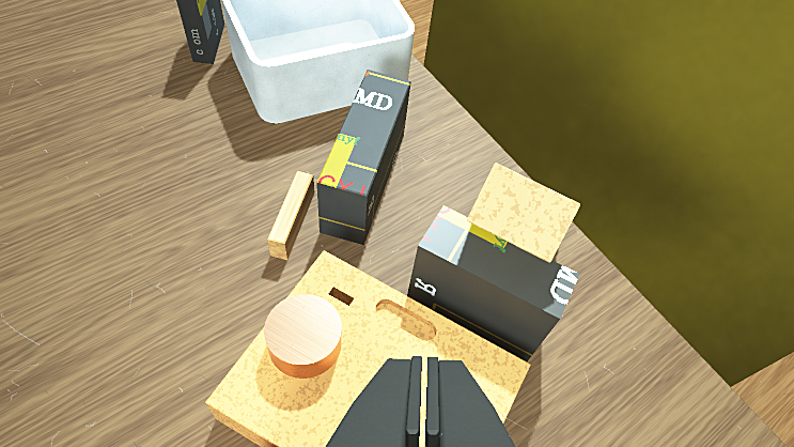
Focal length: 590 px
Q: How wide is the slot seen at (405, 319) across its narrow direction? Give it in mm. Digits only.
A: 13
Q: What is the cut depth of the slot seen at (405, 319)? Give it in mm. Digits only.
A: 6
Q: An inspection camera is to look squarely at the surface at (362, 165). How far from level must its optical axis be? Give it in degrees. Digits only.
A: 90
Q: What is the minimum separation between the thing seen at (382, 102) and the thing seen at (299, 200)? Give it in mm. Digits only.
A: 13
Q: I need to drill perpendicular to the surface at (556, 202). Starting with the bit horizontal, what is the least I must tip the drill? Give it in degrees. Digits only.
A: 51
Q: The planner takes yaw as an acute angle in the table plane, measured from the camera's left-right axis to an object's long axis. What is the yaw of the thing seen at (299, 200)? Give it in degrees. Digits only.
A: 76
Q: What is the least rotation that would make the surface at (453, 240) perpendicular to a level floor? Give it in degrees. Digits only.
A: 90
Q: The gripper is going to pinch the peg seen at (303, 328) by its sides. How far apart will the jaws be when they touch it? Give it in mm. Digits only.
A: 40
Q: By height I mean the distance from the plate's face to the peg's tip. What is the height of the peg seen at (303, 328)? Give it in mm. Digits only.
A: 22
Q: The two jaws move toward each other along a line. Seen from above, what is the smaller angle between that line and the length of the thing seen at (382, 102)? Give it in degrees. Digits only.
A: 78
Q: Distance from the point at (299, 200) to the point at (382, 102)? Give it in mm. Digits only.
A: 86
